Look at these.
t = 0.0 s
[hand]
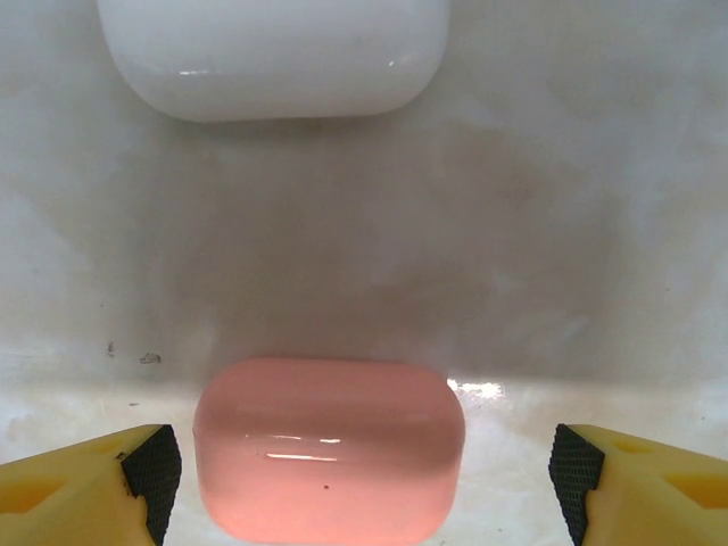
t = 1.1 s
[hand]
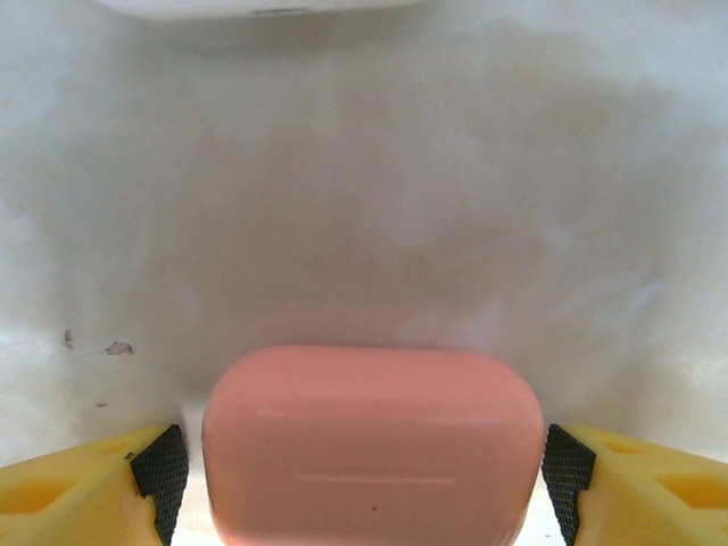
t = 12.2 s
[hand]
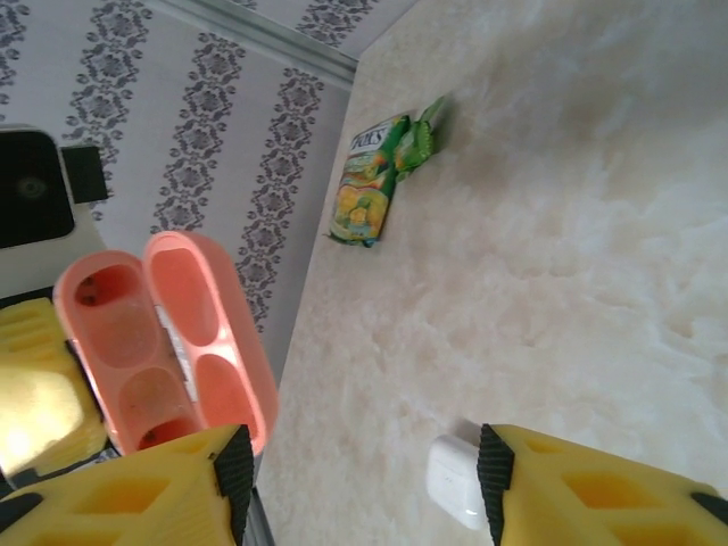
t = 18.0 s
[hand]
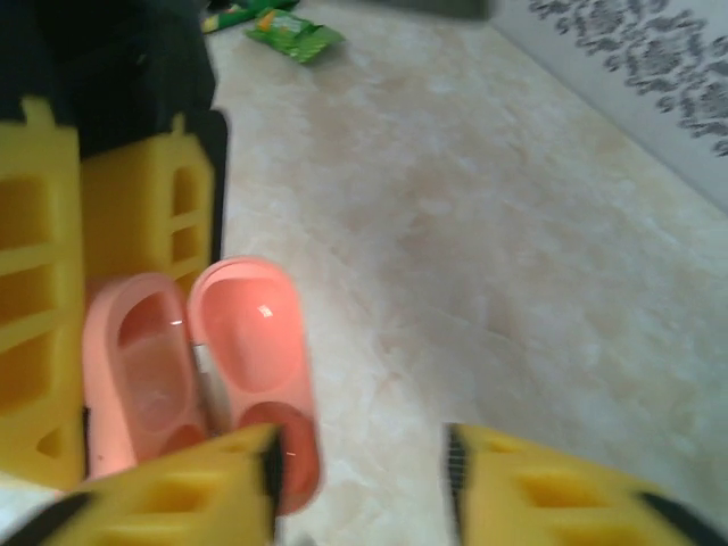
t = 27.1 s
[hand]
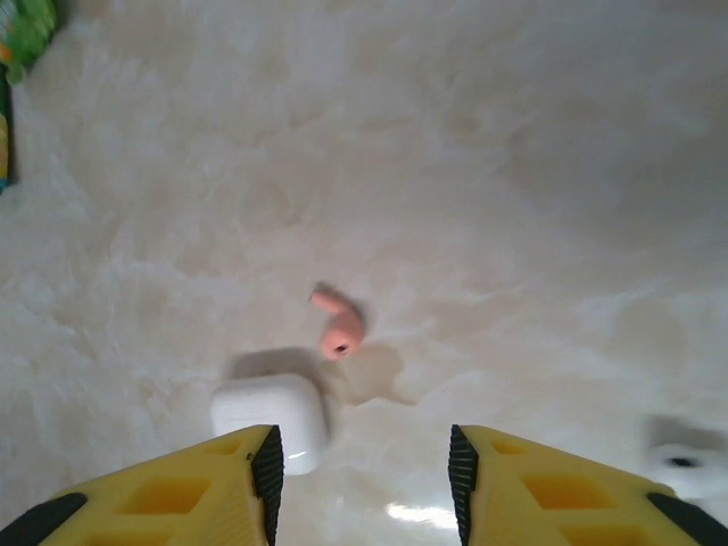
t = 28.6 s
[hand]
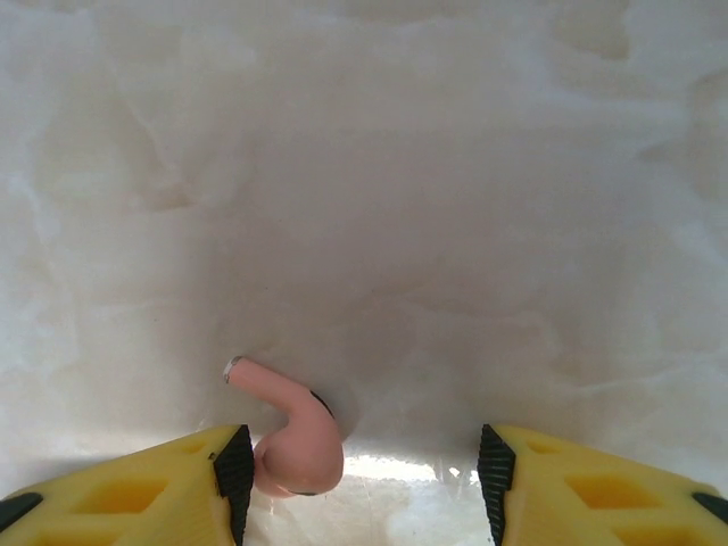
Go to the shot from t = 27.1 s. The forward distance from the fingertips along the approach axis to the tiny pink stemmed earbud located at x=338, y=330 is 9 cm.
